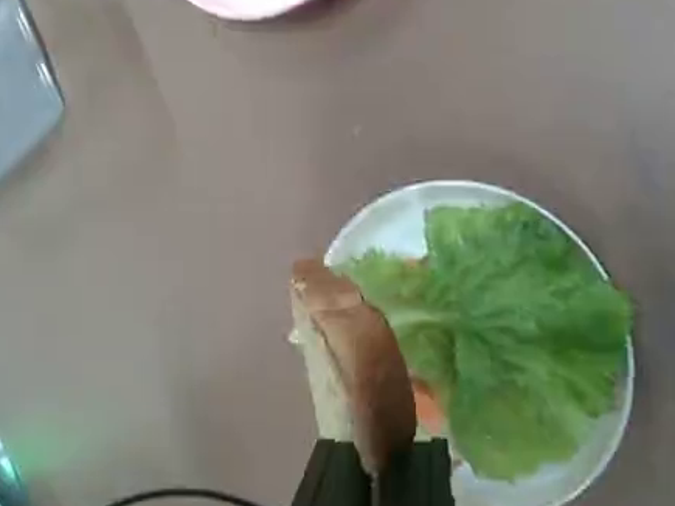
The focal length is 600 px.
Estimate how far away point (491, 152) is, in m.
0.312
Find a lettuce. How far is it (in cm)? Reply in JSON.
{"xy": [506, 320], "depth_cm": 27.6}
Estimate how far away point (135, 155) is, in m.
0.434
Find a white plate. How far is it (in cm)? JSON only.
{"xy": [387, 224], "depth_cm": 32.9}
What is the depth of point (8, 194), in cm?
51.4
